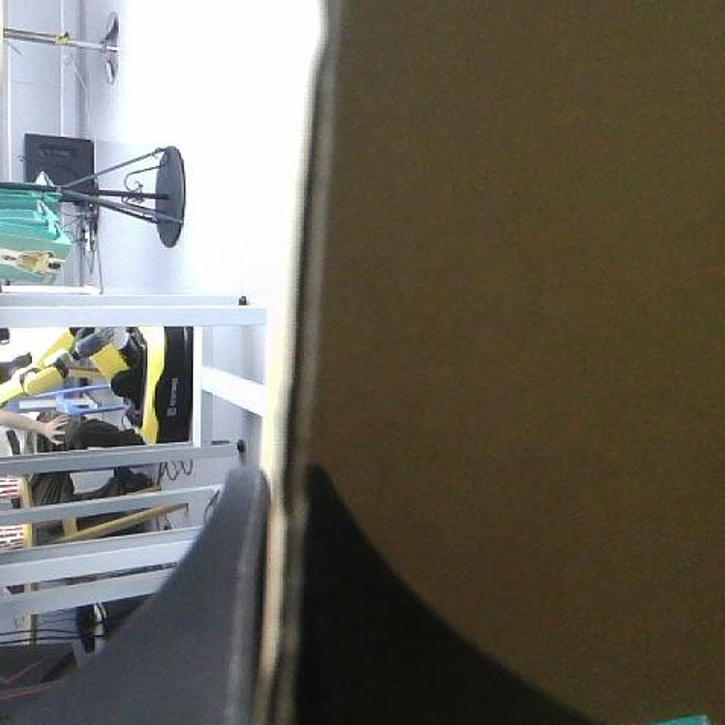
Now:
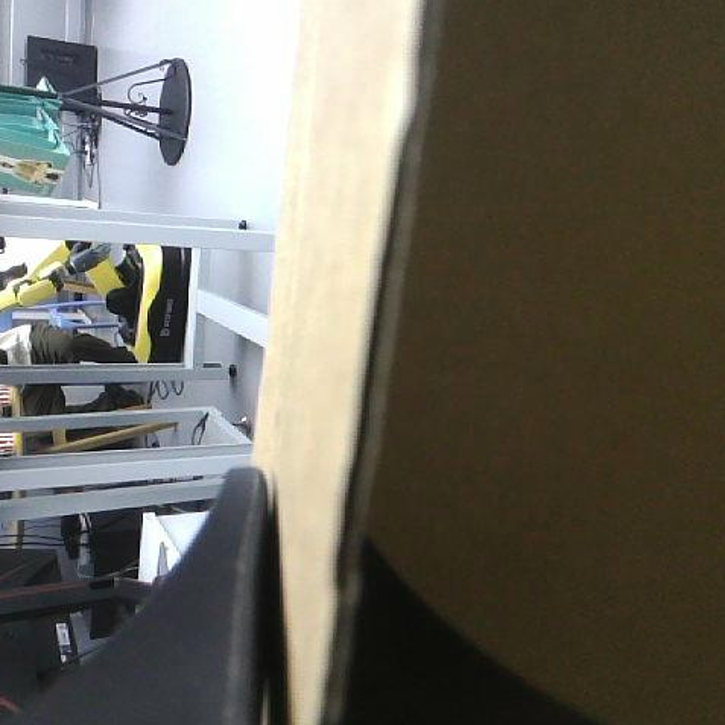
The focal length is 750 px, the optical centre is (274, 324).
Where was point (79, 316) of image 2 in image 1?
[85, 402]
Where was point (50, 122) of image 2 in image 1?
[50, 214]
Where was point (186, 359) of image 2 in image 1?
[194, 437]
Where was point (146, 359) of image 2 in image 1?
[154, 440]
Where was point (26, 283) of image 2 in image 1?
[32, 372]
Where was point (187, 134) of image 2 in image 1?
[183, 216]
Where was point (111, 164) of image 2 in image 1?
[111, 250]
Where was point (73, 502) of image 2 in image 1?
[86, 592]
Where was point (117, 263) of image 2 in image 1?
[121, 346]
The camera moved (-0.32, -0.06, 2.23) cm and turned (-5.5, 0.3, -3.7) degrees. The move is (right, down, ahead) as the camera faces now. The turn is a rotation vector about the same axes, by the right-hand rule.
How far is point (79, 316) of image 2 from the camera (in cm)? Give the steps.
Match in image 1: (85, 402)
Lens distortion: small
Corrected for the turn = (85, 402) rotated by (5.5, -0.3, 3.7) degrees = (79, 317)
Disparity in y = 317 − 316 = 1 px, too small to triangulate
Depth ≈ 374.4 cm
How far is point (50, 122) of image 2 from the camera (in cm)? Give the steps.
Match in image 1: (50, 214)
Lens distortion: small
Corrected for the turn = (50, 214) rotated by (5.5, -0.3, 3.7) degrees = (51, 124)
Disparity in y = 124 − 122 = 2 px, too small to triangulate
Depth ≈ 335.1 cm
